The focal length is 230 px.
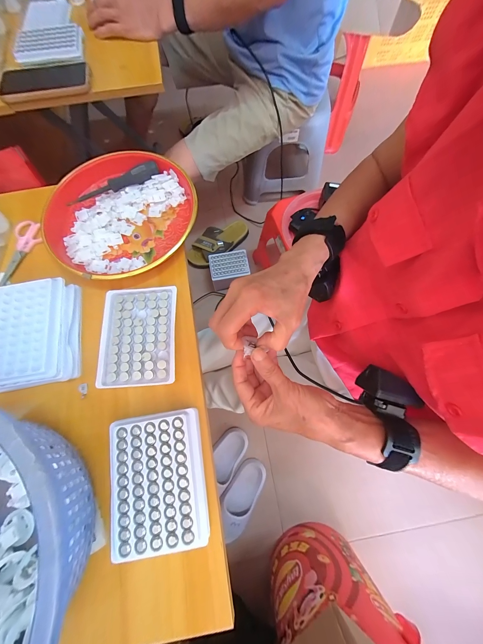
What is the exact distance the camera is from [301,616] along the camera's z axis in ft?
1.390

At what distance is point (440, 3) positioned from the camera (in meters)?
1.010

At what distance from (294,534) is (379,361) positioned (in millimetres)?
629

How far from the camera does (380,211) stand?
222 mm

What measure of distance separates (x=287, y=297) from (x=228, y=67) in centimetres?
84.8

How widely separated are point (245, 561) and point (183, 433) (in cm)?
67.6

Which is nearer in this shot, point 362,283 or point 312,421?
point 312,421

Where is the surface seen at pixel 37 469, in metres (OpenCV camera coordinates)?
(-0.151, 0.110, 0.171)

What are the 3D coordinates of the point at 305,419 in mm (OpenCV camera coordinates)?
(60, 92, 217)

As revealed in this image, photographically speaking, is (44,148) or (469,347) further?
(44,148)

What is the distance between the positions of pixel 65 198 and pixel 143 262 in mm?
171

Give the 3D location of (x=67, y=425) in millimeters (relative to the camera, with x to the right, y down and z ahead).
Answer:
(-216, 128, 285)

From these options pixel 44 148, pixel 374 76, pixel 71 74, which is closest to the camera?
pixel 71 74

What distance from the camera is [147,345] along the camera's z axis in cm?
29.5

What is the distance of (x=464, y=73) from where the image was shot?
6.34 inches

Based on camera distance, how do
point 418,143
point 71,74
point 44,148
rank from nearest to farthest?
1. point 418,143
2. point 71,74
3. point 44,148

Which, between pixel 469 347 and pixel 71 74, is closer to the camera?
pixel 469 347

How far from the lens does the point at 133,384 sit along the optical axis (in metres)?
0.283

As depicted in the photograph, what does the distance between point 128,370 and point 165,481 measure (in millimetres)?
131

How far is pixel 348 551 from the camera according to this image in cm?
57.2

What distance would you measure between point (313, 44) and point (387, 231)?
63.8 cm

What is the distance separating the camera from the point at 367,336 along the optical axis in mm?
295

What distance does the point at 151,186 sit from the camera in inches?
14.21
